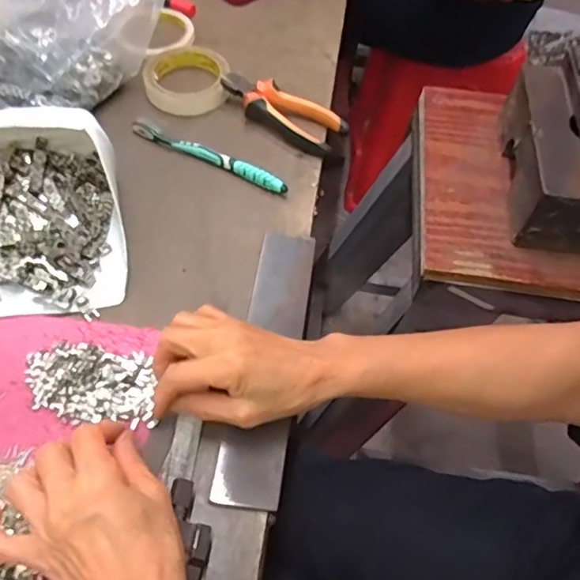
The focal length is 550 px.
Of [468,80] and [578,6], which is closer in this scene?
[468,80]

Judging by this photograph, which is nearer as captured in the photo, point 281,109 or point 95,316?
point 95,316

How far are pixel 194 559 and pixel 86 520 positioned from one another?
9.0cm

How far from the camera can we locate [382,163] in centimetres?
137.0

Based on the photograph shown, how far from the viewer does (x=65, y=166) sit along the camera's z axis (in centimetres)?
52.2

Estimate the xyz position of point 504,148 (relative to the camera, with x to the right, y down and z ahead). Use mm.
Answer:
(252, -166, 646)

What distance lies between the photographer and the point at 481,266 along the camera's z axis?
56.5 centimetres

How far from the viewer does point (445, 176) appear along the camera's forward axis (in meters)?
0.634

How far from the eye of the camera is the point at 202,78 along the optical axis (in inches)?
26.07

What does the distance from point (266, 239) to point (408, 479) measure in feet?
0.955

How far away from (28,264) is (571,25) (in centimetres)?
222.2

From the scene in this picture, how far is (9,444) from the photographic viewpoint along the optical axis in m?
0.401

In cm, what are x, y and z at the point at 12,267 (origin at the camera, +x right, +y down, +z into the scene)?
(-23.3, -1.9, 46.0)

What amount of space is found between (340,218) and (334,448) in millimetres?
711

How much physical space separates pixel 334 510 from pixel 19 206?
41.6 cm

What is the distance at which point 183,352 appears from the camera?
0.390 meters

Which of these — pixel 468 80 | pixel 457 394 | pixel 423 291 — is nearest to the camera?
pixel 457 394

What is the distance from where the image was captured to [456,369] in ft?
1.336

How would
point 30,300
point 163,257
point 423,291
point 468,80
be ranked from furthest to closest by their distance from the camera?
point 468,80
point 423,291
point 163,257
point 30,300

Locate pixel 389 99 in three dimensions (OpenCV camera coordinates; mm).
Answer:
(222, -428, 1231)

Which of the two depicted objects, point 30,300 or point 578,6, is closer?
point 30,300

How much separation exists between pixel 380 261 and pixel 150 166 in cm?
53.5

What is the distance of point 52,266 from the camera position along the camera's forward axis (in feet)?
1.531
